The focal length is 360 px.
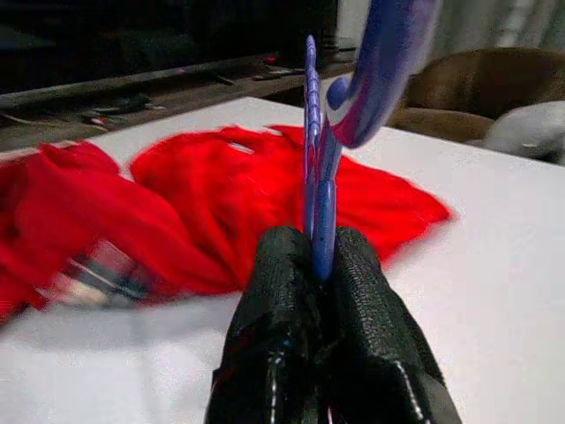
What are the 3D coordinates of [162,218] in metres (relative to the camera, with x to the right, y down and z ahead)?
(-0.082, 0.007, 0.248)

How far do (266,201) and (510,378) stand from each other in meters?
0.198

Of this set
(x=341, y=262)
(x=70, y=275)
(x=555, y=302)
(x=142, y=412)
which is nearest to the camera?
(x=341, y=262)

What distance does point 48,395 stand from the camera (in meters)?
0.214

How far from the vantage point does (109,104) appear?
3.389ft

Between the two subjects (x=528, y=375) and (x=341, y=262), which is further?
(x=528, y=375)

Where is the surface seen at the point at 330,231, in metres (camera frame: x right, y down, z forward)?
(0.011, 0.005, 0.078)

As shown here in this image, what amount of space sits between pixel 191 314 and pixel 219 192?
0.094 metres

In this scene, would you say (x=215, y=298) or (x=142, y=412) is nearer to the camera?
(x=142, y=412)

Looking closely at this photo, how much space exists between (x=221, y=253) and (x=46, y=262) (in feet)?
0.398

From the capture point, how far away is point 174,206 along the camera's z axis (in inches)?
10.23

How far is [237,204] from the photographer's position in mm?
254

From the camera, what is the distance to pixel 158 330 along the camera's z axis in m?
0.255

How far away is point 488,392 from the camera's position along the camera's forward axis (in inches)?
8.62

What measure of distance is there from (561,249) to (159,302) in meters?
0.377

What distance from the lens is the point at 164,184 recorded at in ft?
0.917

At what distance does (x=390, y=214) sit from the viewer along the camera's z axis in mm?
341
